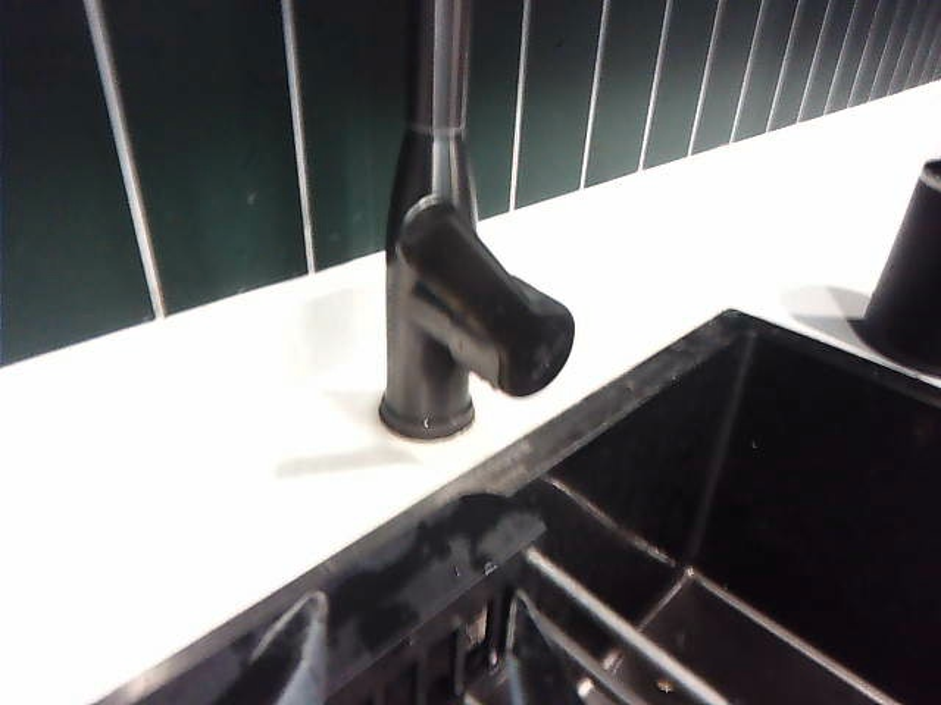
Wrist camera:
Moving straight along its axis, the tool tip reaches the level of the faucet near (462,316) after 168 mm.
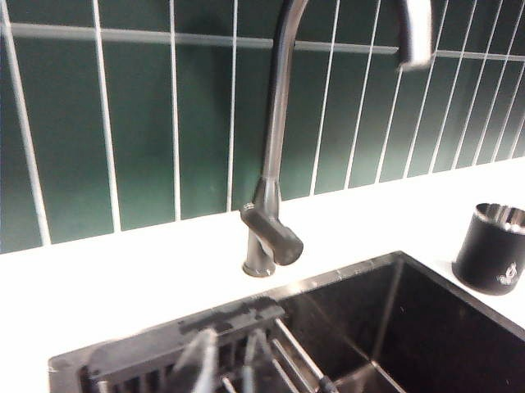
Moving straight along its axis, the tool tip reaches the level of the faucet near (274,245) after 279 mm.
